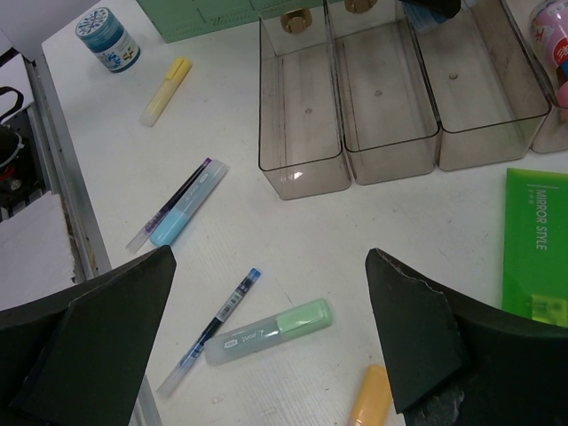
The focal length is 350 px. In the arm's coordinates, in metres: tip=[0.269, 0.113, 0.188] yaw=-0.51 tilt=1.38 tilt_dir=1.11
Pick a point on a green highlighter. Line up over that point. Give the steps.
Green highlighter: at (298, 321)
Spot straight below the gripper: (333, 329)
Offset right in the picture ~ -0.028 m
Offset up in the picture ~ 0.006 m
Picture right, in the arm's axes = (cos(yaw), sin(yaw)) = (cos(-0.51), sin(-0.51)) = (0.873, -0.488)
Picture up, in the arm's axes = (-sin(yaw), cos(yaw)) = (0.488, 0.873)
Move = offset right * picture right + offset up * picture up = -0.028 * (0.873, -0.488) + 0.006 * (0.488, 0.873) = (-0.022, 0.019) m
Goal = tip + move = (0.269, 0.113) + (-0.022, 0.019) = (0.247, 0.132) m
Length of the move = sqrt((-0.022)**2 + 0.019**2) = 0.029 m
Lined up before the move (within 0.02 m)? 0.029 >= 0.02, so no
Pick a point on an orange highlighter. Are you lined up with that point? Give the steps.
Orange highlighter: at (369, 412)
Spot straight below the gripper: (333, 329)
Offset right in the picture ~ 0.024 m
Offset up in the picture ~ -0.062 m
Picture right, in the arm's axes = (cos(yaw), sin(yaw)) = (cos(-0.51), sin(-0.51)) = (0.873, -0.488)
Picture up, in the arm's axes = (-sin(yaw), cos(yaw)) = (0.488, 0.873)
Move = offset right * picture right + offset up * picture up = 0.024 * (0.873, -0.488) + (-0.062) * (0.488, 0.873) = (-0.009, -0.066) m
Goal = tip + move = (0.269, 0.113) + (-0.009, -0.066) = (0.260, 0.047) m
Length of the move = sqrt((-0.009)**2 + (-0.066)**2) = 0.067 m
Lined up (within 0.02 m)? 0.067 >= 0.02, so no
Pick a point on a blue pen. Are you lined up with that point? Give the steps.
Blue pen: at (170, 383)
Spot straight below the gripper: (333, 329)
Offset right in the picture ~ -0.155 m
Offset up in the picture ~ -0.041 m
Picture right, in the arm's axes = (cos(yaw), sin(yaw)) = (cos(-0.51), sin(-0.51)) = (0.873, -0.488)
Picture up, in the arm's axes = (-sin(yaw), cos(yaw)) = (0.488, 0.873)
Move = offset right * picture right + offset up * picture up = -0.155 * (0.873, -0.488) + (-0.041) * (0.488, 0.873) = (-0.155, 0.040) m
Goal = tip + move = (0.269, 0.113) + (-0.155, 0.040) = (0.114, 0.153) m
Length of the move = sqrt((-0.155)**2 + 0.040**2) = 0.160 m
Lined up (within 0.02 m)? 0.160 >= 0.02, so no
